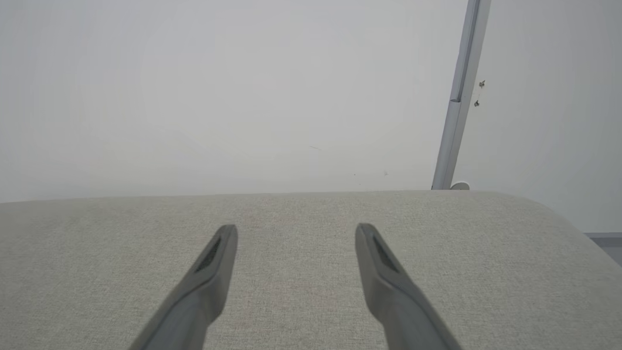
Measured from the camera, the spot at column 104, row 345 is 24.2 centimeters away.
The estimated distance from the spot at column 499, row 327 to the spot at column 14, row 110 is 87.8 centimeters.
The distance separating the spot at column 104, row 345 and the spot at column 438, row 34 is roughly 63.0 centimeters.
